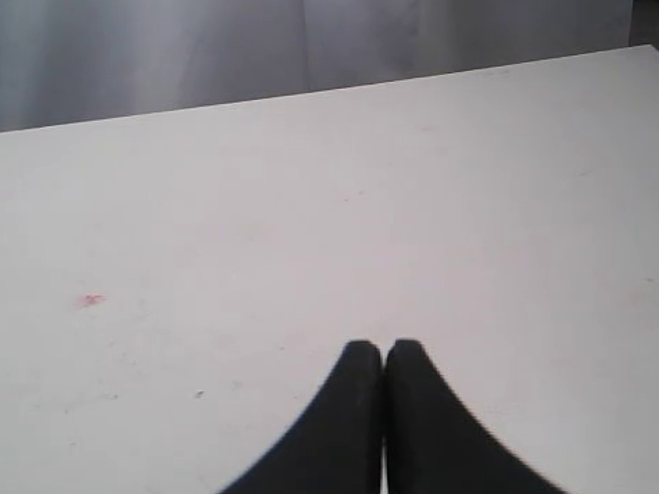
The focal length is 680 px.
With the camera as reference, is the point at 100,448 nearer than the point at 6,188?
Yes

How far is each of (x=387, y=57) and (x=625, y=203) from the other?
1.338ft

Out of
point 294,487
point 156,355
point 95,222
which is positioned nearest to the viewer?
point 294,487

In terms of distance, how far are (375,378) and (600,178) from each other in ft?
1.44

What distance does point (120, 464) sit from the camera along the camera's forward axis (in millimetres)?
345

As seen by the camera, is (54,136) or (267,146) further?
(54,136)

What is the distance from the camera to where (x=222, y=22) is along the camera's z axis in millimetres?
784

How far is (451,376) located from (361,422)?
0.916 feet

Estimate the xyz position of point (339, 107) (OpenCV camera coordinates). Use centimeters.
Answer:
(0.9, -13.4, 65.4)

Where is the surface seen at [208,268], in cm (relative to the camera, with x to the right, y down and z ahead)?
(-8.1, 1.4, 46.9)

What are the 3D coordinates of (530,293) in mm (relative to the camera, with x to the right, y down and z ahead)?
(119, 28, 400)

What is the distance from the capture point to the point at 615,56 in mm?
661

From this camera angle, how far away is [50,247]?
1.704 feet

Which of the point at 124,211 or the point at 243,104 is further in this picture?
the point at 243,104

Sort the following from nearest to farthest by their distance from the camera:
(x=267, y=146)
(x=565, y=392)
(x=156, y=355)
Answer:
1. (x=565, y=392)
2. (x=156, y=355)
3. (x=267, y=146)

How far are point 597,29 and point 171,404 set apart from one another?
665 millimetres

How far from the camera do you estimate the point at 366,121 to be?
620mm

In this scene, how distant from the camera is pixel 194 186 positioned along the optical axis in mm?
566

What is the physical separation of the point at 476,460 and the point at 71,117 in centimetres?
91.1

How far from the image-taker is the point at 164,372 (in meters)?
0.39

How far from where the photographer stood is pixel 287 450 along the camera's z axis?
82 millimetres

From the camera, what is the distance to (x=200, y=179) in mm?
573

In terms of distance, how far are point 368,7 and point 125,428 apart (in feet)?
1.83
